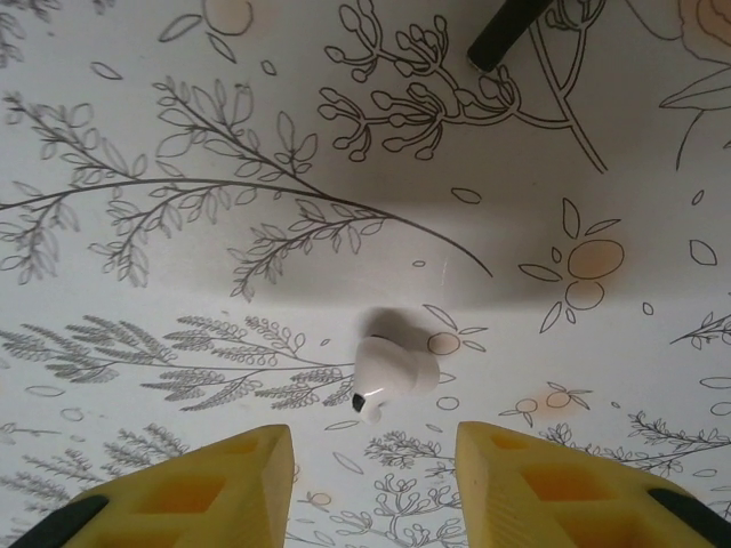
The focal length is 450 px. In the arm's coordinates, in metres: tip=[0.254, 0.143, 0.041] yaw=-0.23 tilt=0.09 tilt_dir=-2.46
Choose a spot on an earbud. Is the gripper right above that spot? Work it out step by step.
Earbud: pixel (392, 371)
Going straight down, the gripper lands at: (377, 382)
Offset right in the image ≈ 0.004 m
Offset up in the image ≈ 0.002 m
Image right, in the arm's axes = (cos(yaw), sin(yaw)) = (cos(-0.23), sin(-0.23)) = (0.974, -0.228)
Image up, in the arm's axes = (-sin(yaw), cos(yaw)) = (0.228, 0.974)
Move = offset right × image right + offset up × image up = 0.004 × (0.974, -0.228) + 0.002 × (0.228, 0.974) = (0.004, 0.001) m
Target = tip + move = (0.254, 0.143) + (0.004, 0.001) = (0.258, 0.144) m
Length of the move = √(0.004² + 0.001²) = 0.004 m
Lined up (within 0.02 m)? 0.004 < 0.02, so yes
